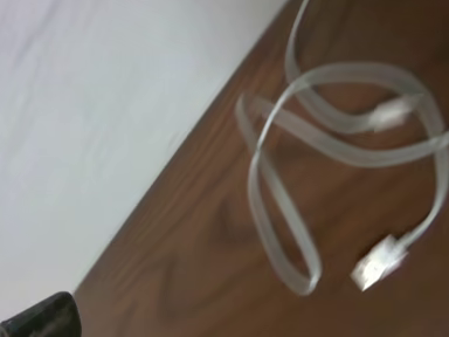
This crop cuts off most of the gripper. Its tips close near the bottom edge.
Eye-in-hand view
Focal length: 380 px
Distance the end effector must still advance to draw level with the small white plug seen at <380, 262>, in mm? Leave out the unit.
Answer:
100
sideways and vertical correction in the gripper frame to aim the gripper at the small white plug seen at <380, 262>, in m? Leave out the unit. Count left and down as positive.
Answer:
-0.066, 0.050
